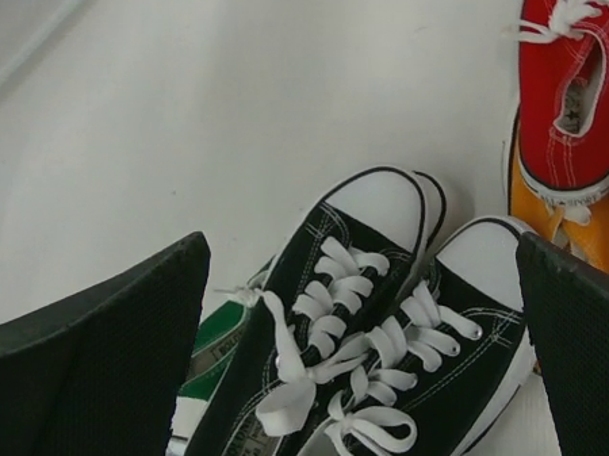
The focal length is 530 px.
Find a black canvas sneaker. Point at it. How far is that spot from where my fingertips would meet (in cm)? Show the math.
Where the fingertips would meet: pixel (358, 240), depth ≈ 14.9 cm
Black canvas sneaker: pixel (454, 355), depth ≈ 31.4 cm
Ahead = object depth − fingertip depth = 31.4 − 14.9 = 16.5 cm
Right of the fingertips ≈ 5.4 cm
Down from the fingertips ≈ 9.1 cm
Total distance = √(ahead² + right² + down²) = √(16.5² + 5.4² + 9.1²) = 19.6 cm
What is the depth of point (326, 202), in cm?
37.2
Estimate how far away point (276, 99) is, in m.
0.510
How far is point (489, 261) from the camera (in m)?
0.334
